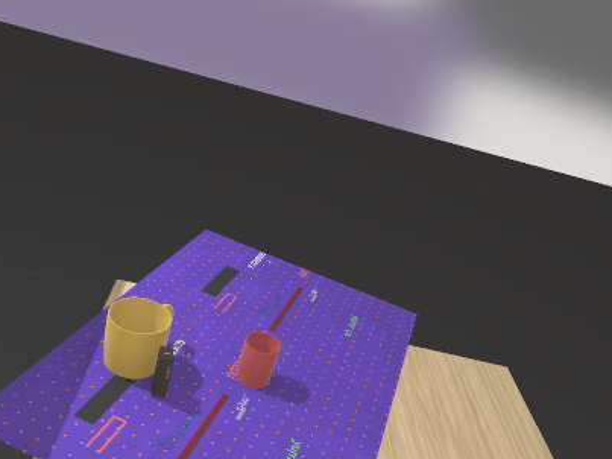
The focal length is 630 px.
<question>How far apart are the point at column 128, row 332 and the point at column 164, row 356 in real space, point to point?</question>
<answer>0.049 m</answer>
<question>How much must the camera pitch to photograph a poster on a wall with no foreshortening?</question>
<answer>24°</answer>
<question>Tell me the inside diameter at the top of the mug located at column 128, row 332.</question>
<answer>0.071 m</answer>
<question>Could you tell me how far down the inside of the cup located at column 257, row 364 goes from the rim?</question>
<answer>0.054 m</answer>
